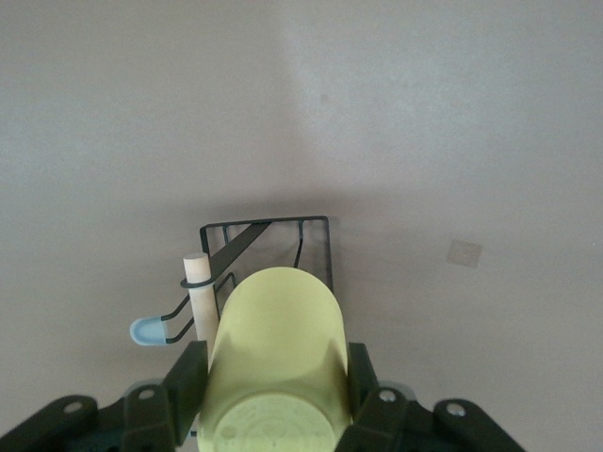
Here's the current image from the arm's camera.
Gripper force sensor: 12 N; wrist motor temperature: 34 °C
[request] please estimate depth for the spot at (424, 113)
Report lengths in mm. A rough figure will do. Number only.
[reply] 330
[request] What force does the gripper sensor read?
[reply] The gripper force sensor reads 12 N.
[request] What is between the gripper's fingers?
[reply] A pale yellow-green cup
[request] What's the camera's distance to the grey-tipped prong at (149, 330) (mm)? A rough figure will do. Number only.
[reply] 244
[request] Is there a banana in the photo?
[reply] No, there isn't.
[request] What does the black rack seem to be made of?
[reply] It seems to be made of metal wire with a dark coating.
